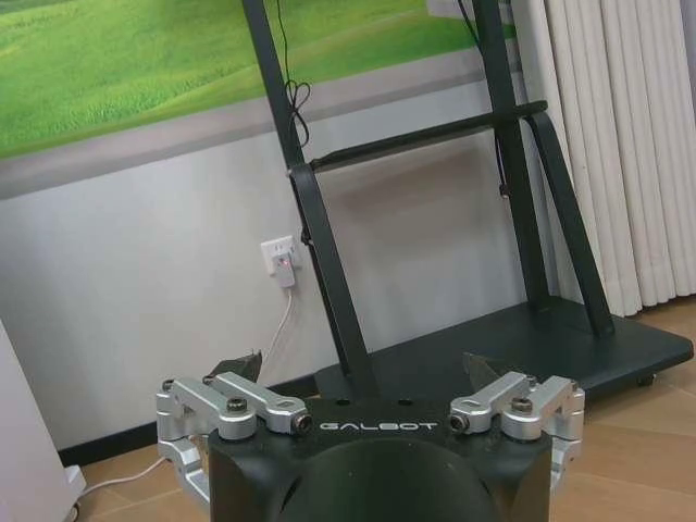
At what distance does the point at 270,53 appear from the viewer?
881mm

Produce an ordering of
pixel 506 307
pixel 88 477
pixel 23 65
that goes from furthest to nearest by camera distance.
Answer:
pixel 506 307 → pixel 88 477 → pixel 23 65

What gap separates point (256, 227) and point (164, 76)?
40.8 cm

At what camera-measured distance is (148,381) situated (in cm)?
109.2

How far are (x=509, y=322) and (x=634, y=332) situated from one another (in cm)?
27.7

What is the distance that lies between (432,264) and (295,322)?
0.401m

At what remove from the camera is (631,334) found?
884mm

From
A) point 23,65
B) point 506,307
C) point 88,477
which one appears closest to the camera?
point 23,65

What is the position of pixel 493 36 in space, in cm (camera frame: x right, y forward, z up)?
(34.5, 97.1, 52.7)

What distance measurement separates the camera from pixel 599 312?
89.9 centimetres

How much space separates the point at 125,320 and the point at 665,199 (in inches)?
54.75

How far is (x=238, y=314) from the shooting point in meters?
1.101

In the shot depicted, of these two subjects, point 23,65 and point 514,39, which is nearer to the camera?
point 23,65

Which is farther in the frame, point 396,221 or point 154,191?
point 396,221

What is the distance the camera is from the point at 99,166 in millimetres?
995

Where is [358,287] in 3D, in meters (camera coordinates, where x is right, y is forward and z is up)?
(0.041, 1.138, -0.060)

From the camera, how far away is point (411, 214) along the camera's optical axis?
1.132 m

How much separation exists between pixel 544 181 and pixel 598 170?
12.2cm

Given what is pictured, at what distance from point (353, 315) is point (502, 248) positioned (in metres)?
0.580

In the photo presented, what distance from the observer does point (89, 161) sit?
3.247 ft

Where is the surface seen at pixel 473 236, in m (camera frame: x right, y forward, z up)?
(0.359, 1.170, 0.079)

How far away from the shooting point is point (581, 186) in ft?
3.377
